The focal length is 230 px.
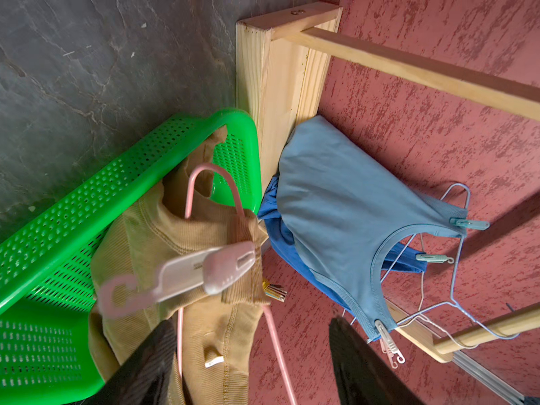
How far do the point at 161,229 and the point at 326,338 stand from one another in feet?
2.925

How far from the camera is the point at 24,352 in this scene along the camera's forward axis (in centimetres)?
22.9

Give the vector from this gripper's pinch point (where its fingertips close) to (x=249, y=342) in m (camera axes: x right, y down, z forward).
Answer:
(-0.012, 0.072, 0.115)

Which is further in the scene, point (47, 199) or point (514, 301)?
point (514, 301)

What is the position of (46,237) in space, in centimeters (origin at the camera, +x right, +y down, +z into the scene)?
(-19.3, 2.8, 18.1)

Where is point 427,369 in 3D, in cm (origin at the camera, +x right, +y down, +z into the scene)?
(55.5, 55.6, 85.7)

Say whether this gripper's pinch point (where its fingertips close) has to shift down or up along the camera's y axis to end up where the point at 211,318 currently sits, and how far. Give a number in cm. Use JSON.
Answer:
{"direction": "down", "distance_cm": 4.7}

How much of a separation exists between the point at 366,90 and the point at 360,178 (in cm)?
18.0

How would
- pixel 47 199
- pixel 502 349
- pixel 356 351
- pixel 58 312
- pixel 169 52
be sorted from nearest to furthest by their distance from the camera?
pixel 356 351
pixel 47 199
pixel 169 52
pixel 58 312
pixel 502 349

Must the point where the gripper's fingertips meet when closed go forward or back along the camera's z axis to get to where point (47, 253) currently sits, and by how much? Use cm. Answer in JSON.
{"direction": "forward", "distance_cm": 7.2}

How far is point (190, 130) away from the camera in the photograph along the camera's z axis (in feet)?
0.768

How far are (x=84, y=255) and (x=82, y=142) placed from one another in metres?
0.148

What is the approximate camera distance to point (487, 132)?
1.421 ft

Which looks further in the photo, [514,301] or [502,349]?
[502,349]

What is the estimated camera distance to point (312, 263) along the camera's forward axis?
1.865 feet

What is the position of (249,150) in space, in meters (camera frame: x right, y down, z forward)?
(-0.031, -0.072, 0.335)

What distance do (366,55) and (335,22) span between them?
0.568 feet

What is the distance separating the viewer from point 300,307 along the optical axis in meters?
0.948

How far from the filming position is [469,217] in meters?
0.542

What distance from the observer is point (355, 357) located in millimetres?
75

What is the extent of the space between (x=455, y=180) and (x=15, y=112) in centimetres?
69.1

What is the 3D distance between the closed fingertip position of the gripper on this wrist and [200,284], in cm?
9.7

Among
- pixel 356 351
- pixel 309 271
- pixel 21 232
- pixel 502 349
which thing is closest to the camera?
pixel 356 351

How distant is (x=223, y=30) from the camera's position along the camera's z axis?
11.97 inches

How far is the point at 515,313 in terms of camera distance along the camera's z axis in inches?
16.76

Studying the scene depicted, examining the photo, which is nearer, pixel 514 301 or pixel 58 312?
pixel 58 312

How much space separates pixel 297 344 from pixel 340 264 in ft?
1.639
